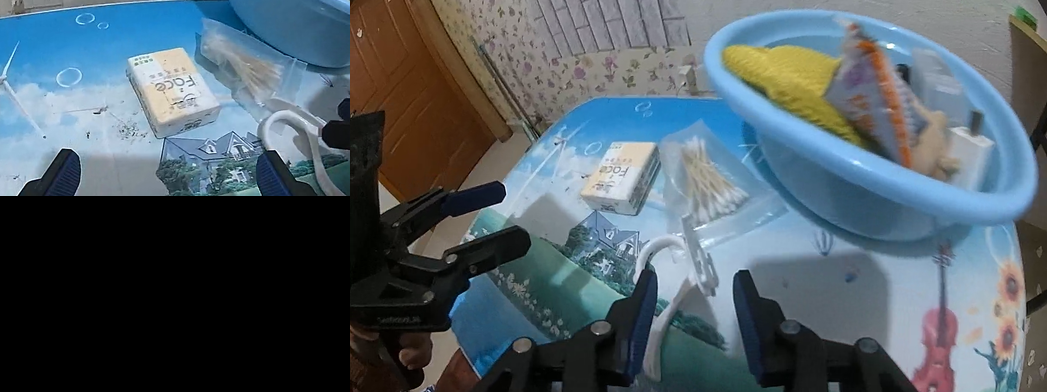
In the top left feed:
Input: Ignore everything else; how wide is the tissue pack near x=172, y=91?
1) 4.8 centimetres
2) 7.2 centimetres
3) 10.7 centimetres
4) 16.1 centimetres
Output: 1
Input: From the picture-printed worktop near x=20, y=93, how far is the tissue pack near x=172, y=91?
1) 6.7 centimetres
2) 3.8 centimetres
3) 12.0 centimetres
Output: 3
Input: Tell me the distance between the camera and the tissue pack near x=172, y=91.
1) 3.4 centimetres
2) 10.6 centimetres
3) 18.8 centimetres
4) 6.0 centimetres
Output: 3
